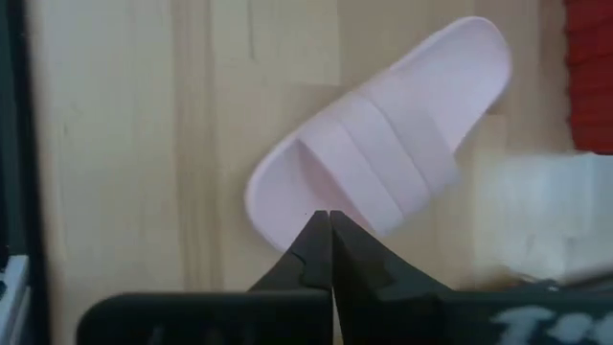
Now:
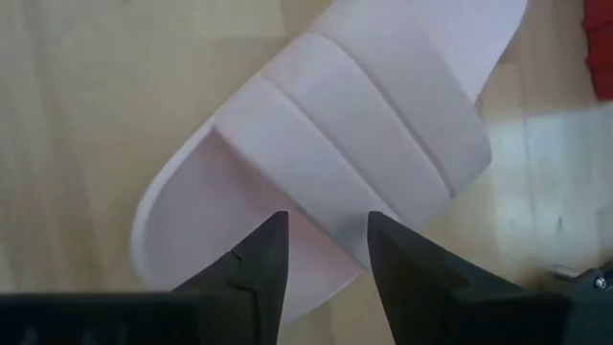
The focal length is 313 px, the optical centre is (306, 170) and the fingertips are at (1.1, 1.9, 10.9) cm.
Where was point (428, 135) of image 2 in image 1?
[421, 159]
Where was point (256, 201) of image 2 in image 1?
[317, 189]
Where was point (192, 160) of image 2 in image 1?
[283, 156]
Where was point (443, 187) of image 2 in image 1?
[426, 190]
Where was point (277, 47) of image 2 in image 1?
[335, 93]
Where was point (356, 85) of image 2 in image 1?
[381, 124]
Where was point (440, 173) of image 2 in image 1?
[424, 182]
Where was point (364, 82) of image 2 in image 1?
[384, 125]
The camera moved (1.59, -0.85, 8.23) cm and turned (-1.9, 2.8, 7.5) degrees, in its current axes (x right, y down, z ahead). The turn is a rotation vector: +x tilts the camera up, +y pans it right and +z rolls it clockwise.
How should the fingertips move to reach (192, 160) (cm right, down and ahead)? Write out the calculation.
Match in image 1: (283, 156)
Lens distortion: small
With the camera's turn undone = (283, 156) rotated by (1.9, -2.8, -7.5) degrees = (265, 150)
Disparity in x = 265 − 192 = 73 px
Pixels from centre = 265 − 306 = -41 px
Depth = (focal length × move right − pixels from centre × move ahead) / disparity = (313 × 1.59 − (-41) × 8.23) / 73 = (497.67 − (-337.43)) / 73 = 835.1 / 73 = 11.4 cm
Right of the camera = (x − centre x) × depth / focal length = (192 − 306) × 11.4 / 313 = -4.2 cm
Down from the camera = (y − centre y) × depth / focal length = (160 − 170) × 11.4 / 313 = -0.4 cm
From the fingertips = (right, down, depth) − fingertips = (-4.2, -0.4, 11.4) − (1.1, 1.9, 10.9) = (-5.3, -2.3, 0.5) cm
If I closed now, would that point be between the fingertips? no
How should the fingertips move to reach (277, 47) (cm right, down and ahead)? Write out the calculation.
Match in image 1: (335, 93)
Lens distortion: small
With the camera's turn undone = (335, 93) rotated by (1.9, -2.8, -7.5) degrees = (309, 80)
Disparity in y = 80 − 47 = 33 px
Pixels from centre = 80 − 170 = -90 px
Depth = (focal length × move down − pixels from centre × move ahead) / disparity = (313 × (-0.85) − (-90) × 8.23) / 33 = (-266.05 − (-740.7)) / 33 = 474.65 / 33 = 14.4 cm
Right of the camera = (x − centre x) × depth / focal length = (277 − 306) × 14.4 / 313 = -1.3 cm
Down from the camera = (y − centre y) × depth / focal length = (47 − 170) × 14.4 / 313 = -5.7 cm
From the fingertips = (right, down, depth) − fingertips = (-1.3, -5.7, 14.4) − (1.1, 1.9, 10.9) = (-2.4, -7.6, 3.5) cm
If I closed now, would that point be between the fingertips? no
